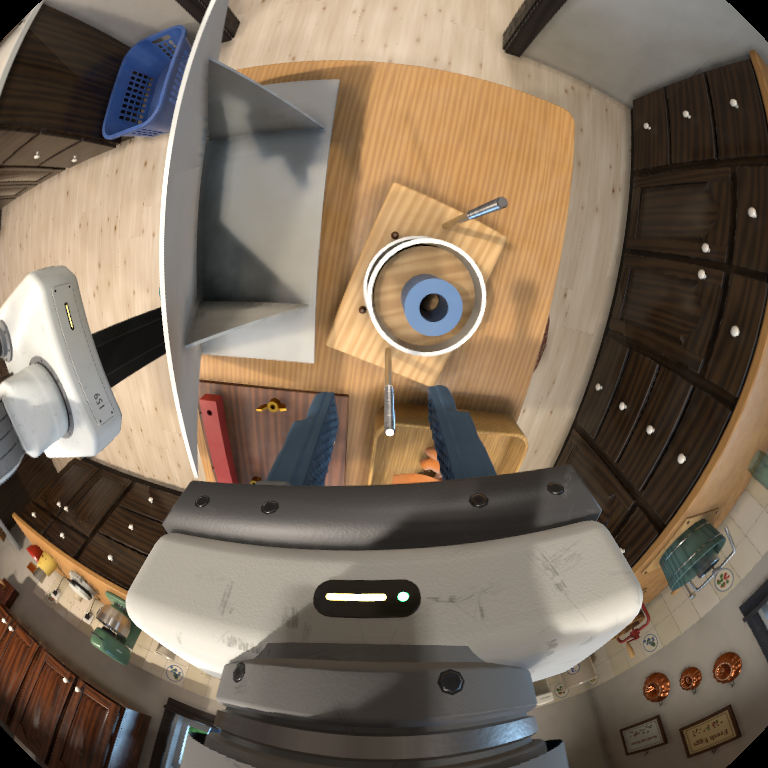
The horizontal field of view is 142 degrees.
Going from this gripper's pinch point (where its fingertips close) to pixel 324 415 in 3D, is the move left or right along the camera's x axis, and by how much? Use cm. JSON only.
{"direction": "left", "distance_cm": 2.6}

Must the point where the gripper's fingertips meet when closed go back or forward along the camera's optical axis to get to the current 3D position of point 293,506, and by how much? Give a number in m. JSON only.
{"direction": "back", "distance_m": 0.094}

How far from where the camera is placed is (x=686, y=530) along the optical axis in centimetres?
62.5

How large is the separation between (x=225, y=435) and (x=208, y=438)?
3.1 cm

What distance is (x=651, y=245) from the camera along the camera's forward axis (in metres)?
0.849

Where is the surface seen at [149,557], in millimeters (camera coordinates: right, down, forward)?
(-55, 40, 50)

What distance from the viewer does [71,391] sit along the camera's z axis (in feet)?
1.042

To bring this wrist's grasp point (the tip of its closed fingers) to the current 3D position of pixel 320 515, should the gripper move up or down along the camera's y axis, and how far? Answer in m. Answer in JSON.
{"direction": "down", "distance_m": 0.019}

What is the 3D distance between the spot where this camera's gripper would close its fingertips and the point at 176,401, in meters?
0.137

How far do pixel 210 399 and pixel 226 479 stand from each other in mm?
160

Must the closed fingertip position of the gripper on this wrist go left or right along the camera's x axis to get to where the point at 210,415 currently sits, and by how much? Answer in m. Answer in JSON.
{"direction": "left", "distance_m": 0.273}

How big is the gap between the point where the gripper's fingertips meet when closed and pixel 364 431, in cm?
33.5

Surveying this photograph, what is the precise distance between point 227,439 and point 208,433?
0.035 meters

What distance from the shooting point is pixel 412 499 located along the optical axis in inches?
2.74

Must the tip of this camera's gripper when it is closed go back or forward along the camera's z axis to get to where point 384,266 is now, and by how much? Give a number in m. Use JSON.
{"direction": "forward", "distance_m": 0.123}

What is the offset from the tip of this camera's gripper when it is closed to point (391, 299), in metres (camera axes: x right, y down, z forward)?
(0.008, -0.095, 0.136)

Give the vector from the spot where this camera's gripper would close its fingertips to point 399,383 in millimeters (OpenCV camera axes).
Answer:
(24, -12, 293)

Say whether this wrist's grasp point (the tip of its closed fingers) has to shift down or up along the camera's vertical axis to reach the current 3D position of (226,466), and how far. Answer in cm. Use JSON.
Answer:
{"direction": "down", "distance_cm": 13.1}

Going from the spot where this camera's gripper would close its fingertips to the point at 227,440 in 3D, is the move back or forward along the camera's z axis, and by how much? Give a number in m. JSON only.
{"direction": "forward", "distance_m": 0.308}

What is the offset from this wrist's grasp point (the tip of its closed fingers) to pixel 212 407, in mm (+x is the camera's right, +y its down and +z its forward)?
(-265, 25, 265)
